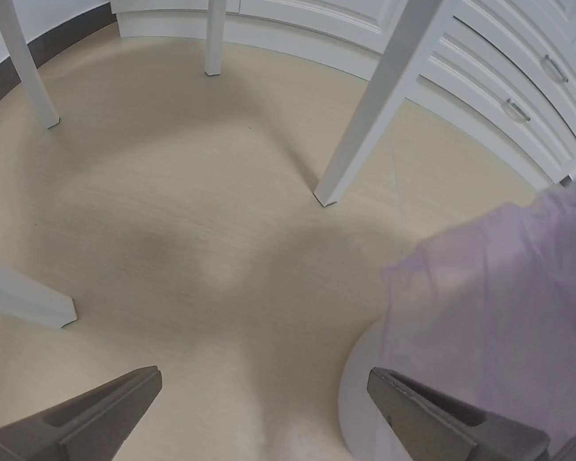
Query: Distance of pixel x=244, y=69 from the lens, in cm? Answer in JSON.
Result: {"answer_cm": 45.7}
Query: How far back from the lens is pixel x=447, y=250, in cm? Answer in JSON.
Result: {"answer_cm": 32.5}
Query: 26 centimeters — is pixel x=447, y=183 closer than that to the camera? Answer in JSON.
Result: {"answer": false}
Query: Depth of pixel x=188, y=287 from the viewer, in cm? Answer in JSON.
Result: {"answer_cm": 20.7}
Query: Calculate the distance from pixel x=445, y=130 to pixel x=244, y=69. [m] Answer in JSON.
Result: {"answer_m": 0.550}
